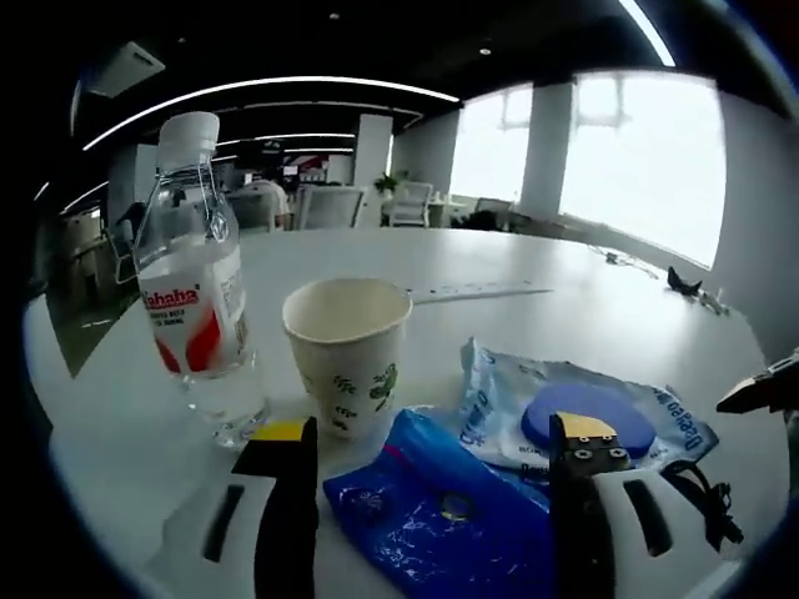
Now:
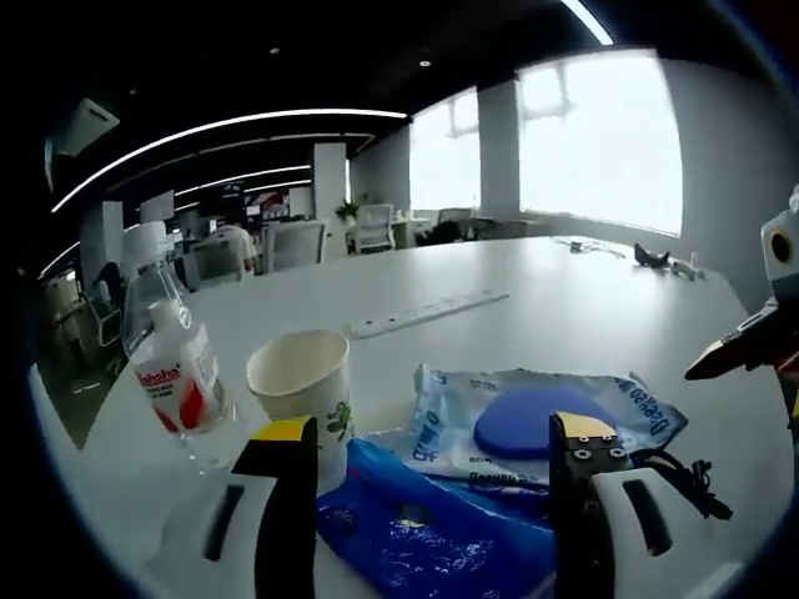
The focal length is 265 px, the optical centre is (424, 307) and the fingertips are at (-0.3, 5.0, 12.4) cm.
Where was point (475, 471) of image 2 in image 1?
[526, 462]
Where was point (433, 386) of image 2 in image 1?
[483, 365]
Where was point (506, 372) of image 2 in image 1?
[553, 363]
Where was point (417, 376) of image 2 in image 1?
[466, 351]
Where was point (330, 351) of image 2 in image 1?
[389, 303]
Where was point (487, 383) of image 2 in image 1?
[535, 371]
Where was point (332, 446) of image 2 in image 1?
[371, 415]
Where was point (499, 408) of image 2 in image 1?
[547, 399]
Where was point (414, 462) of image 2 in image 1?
[464, 445]
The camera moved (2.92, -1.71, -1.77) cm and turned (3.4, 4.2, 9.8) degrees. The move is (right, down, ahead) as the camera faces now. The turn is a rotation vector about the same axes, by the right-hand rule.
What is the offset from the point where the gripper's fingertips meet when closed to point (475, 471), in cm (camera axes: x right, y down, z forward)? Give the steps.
In image 1: (526, 462)
Lens distortion: too large to triangulate
Estimated depth ≈ 13.4 cm
Right of the camera ≈ 3.0 cm
Down from the camera ≈ 9.7 cm
Offset = (right, down, depth) - fingertips = (3.0, 9.7, 13.4) - (-0.3, 5.0, 12.4) = (3.3, 4.7, 1.0) cm
Would closing now pinch that exact spot? no
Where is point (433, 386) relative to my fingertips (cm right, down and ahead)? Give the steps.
In image 1: (483, 365)
Lens distortion: small
With the camera's turn undone = (483, 365) rotated by (-3.4, -4.2, -9.8) degrees = (474, 371)
Shift in x = 474 - 433 = 41 px
Pixels from centre = 474 - 424 = 50 px
Depth = (focal length · move right - pixels from centre · move ahead) / shift = (265 · 2.92 - 50 · (-1.77)) / 41 = (773.8 - (-88.5)) / 41 = 862.3 / 41 = 21.0 cm
Right of the camera = (x - centre x) · depth / focal length = (433 - 424) · 21.0 / 265 = 0.7 cm
Down from the camera = (y - centre y) · depth / focal length = (386 - 307) · 21.0 / 265 = 6.3 cm
Offset = (right, down, depth) - fingertips = (0.7, 6.3, 21.0) - (-0.3, 5.0, 12.4) = (1.0, 1.3, 8.6) cm
Would closing now pinch that exact spot? no
